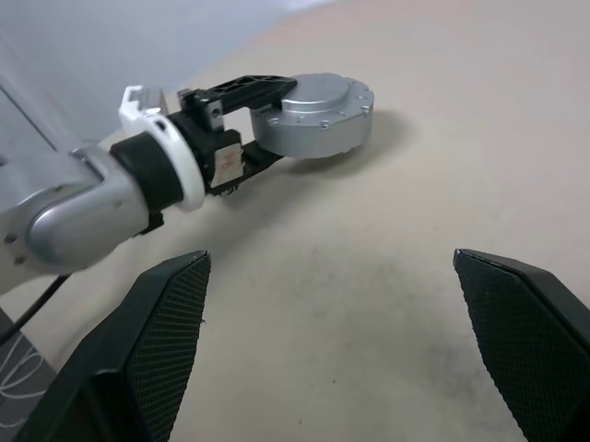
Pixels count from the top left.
1. The flat silver lid near (323, 93) is how far from the surface at (353, 279) in inches? Don't use digits.
five inches
2. From the camera's viewpoint, is the surface at (477, 236) closer in than the flat silver lid near (323, 93)?
yep
3. Depth to the motor housing near (317, 115), please. I need it in inches. Don't use digits.
ten inches
4. What's the z-distance of the surface at (211, 142) from the camera in inches? Don't use digits.
nine inches
5. Nearer to camera: the surface at (353, 279), or the surface at (42, 191)?
the surface at (42, 191)
6. Is it the case that the surface at (361, 119) lies farther from the camera than the surface at (440, 233)?
yep
7. Please verify whether the lens is less than 3 inches from the surface at (286, 343).
nope
